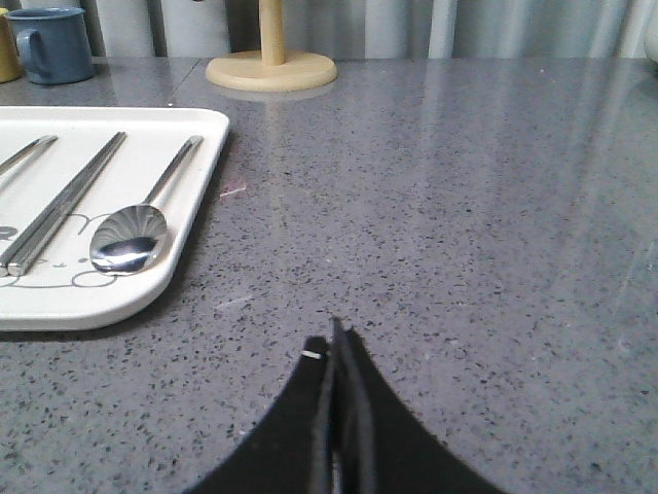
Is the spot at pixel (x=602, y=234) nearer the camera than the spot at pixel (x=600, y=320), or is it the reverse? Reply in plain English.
The spot at pixel (x=600, y=320) is closer.

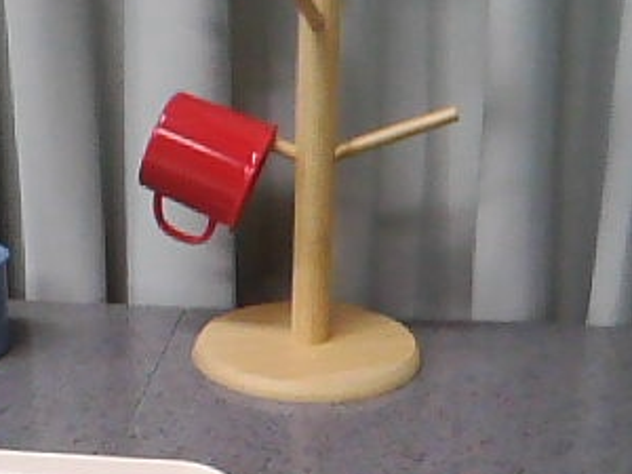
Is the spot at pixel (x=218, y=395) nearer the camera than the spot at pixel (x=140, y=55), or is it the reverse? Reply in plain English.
The spot at pixel (x=218, y=395) is closer.

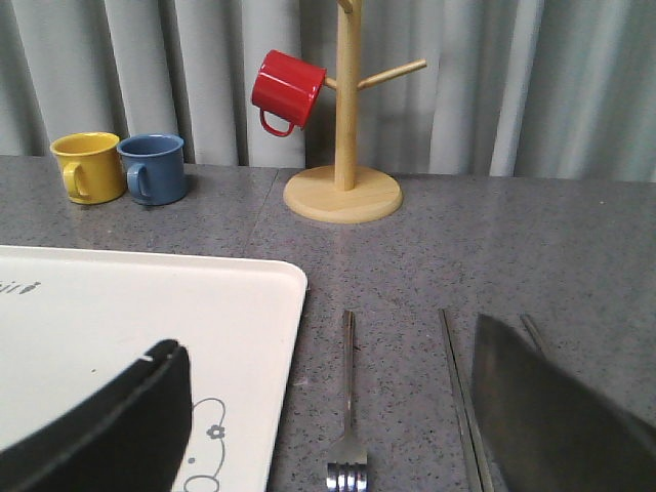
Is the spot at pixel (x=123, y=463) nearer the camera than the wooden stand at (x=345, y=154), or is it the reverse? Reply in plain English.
The spot at pixel (x=123, y=463) is closer.

